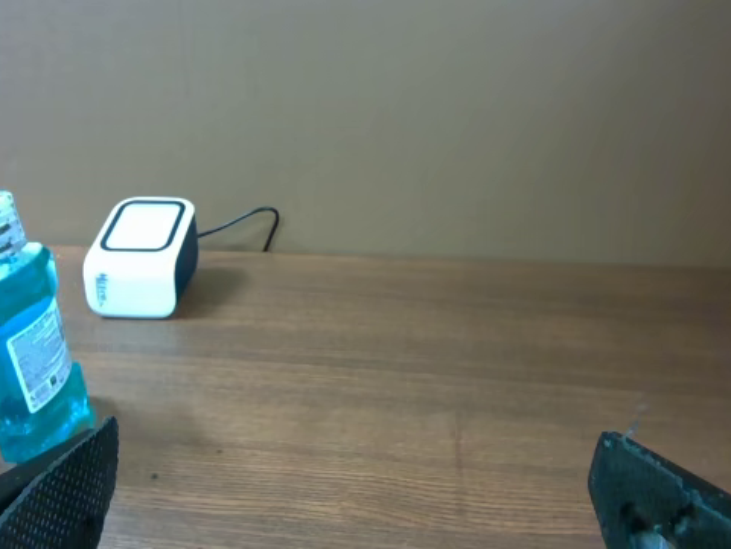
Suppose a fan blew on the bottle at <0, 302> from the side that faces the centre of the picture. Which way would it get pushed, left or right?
left

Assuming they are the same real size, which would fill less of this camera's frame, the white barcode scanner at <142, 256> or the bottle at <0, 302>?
the white barcode scanner

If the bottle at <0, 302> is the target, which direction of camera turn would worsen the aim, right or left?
right

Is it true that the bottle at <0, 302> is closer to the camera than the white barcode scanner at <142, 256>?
yes

